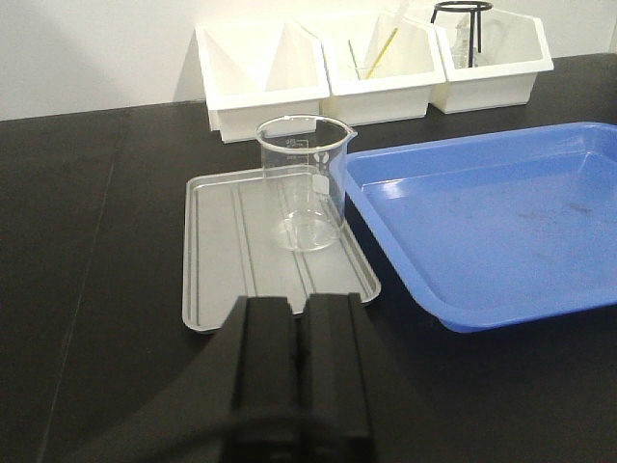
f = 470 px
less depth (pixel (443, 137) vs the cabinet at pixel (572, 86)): not in the image
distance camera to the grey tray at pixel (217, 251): 16.1 inches
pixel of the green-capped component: not in this picture
